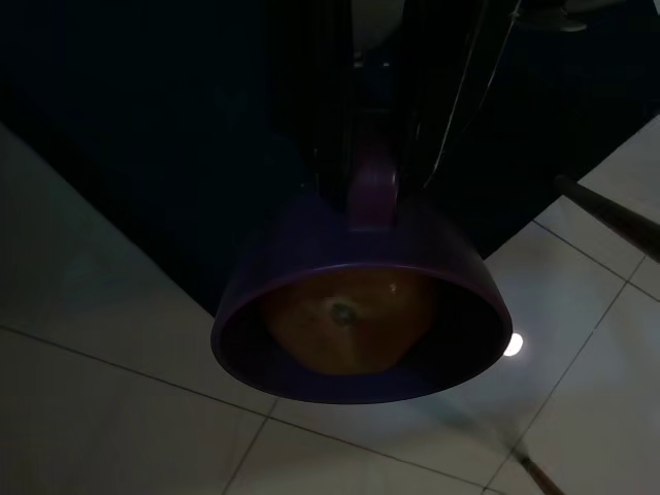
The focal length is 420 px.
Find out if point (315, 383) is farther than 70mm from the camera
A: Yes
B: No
A: Yes
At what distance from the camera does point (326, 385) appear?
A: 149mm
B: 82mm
A: 149mm
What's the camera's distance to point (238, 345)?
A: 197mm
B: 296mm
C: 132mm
C: 132mm
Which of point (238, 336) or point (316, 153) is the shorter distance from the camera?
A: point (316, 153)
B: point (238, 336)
A: point (316, 153)
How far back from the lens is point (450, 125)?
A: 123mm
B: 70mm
B: 70mm
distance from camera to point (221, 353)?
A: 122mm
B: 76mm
A: 122mm
